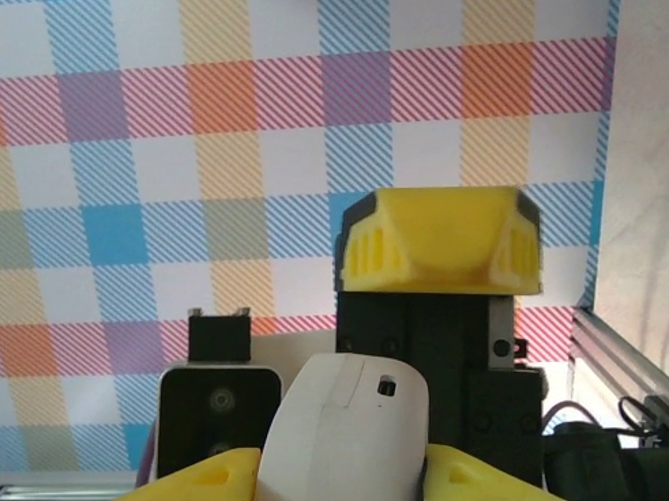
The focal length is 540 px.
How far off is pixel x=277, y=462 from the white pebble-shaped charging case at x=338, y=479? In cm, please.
The distance of the white pebble-shaped charging case at x=338, y=479 from pixel x=277, y=462 is about 1.0 cm.
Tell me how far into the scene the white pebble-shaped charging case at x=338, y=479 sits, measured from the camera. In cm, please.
The white pebble-shaped charging case at x=338, y=479 lies at roughly 7.5 cm from the camera.
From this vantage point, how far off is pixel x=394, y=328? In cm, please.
The camera is separated from pixel x=394, y=328 by 16.8 cm.
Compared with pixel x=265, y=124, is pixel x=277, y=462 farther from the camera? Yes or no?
no
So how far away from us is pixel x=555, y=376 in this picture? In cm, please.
In camera coordinates, pixel x=555, y=376 has a depth of 78.1 cm.
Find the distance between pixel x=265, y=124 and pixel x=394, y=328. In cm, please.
The distance of pixel x=265, y=124 from pixel x=394, y=328 is about 58.4 cm.
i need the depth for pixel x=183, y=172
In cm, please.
The distance from the camera to pixel x=183, y=172 is 73.0 cm.
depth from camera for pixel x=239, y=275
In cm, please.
Pixel x=239, y=275 appears at a camera distance of 76.3 cm.
